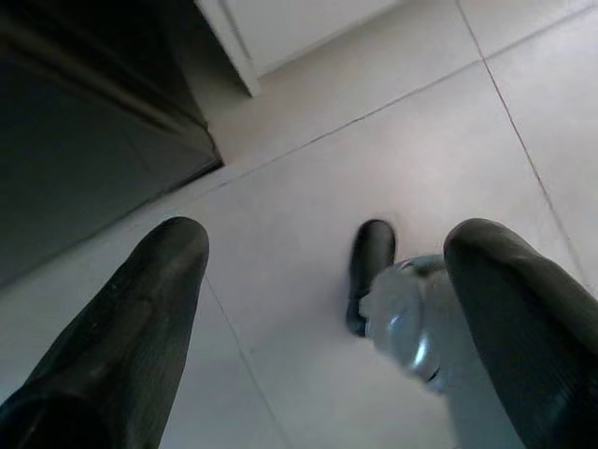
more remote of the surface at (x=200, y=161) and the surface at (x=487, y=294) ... surface at (x=200, y=161)
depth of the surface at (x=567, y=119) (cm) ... 61.5
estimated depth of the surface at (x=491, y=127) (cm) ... 62.1
